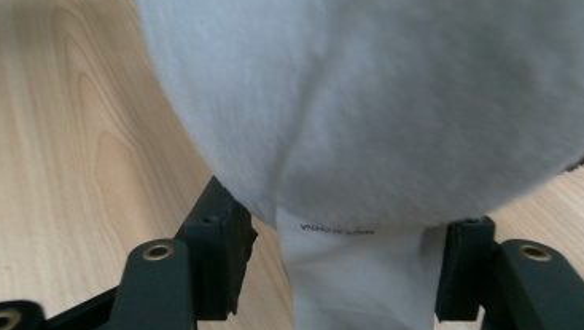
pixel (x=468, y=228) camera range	70 mm.
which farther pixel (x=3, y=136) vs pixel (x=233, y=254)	Pixel (x=3, y=136).
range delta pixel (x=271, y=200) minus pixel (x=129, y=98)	-160 mm.
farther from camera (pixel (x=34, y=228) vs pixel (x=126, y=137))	Pixel (x=126, y=137).
